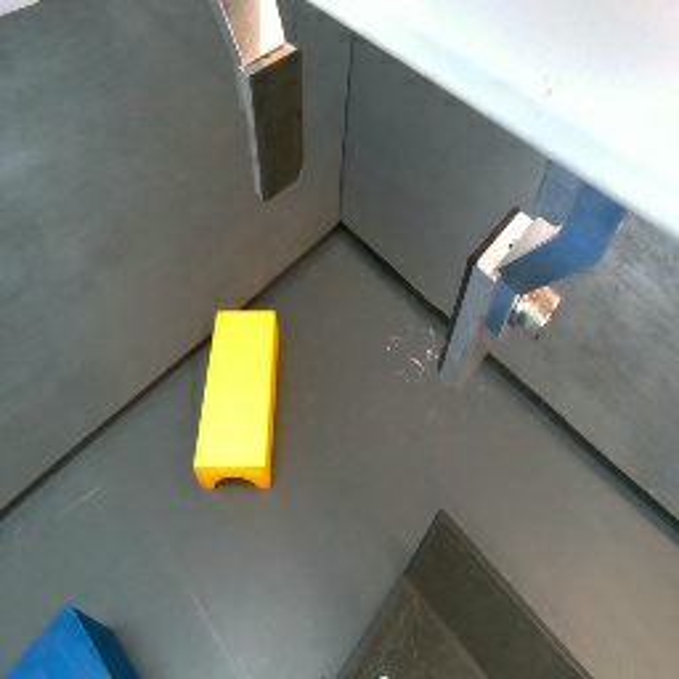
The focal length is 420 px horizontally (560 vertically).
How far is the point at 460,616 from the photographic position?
241 mm

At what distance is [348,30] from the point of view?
40.8 cm

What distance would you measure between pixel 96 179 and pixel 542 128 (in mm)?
315

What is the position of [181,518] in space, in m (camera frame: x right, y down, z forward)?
(-0.102, 0.090, 0.282)

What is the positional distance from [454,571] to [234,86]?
323 mm

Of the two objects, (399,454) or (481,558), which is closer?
(481,558)

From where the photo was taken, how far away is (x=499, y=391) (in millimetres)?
330

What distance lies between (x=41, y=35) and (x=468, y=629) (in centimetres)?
39.7

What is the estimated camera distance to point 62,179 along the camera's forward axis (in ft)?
0.944

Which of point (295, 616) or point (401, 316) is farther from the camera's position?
point (401, 316)

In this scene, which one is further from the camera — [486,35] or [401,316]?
[401,316]

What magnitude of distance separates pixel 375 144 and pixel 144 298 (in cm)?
23.0

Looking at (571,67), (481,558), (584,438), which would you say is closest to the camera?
(571,67)

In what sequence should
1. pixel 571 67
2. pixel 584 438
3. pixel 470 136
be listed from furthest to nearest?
pixel 470 136
pixel 584 438
pixel 571 67

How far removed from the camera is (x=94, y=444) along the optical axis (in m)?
0.306

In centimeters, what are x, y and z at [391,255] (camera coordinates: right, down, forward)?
(5.4, -5.9, 38.0)

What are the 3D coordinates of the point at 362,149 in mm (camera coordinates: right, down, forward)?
(29, -139, 398)

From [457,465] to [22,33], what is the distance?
372mm

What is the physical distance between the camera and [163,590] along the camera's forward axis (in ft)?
0.855

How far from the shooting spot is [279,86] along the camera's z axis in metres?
0.148

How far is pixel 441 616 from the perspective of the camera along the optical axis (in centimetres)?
24.7

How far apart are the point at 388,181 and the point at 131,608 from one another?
0.321m

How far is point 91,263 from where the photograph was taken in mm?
298
